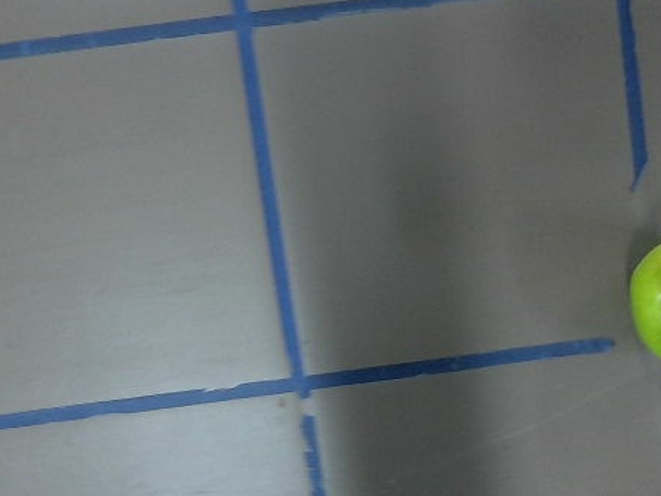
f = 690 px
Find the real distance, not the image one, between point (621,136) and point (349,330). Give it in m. 0.217 meters
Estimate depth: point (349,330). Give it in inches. 17.8 inches
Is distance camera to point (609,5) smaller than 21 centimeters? nope
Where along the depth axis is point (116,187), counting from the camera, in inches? 17.5 inches
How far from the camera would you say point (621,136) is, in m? 0.449 meters
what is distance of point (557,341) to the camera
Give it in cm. 45.5 centimeters
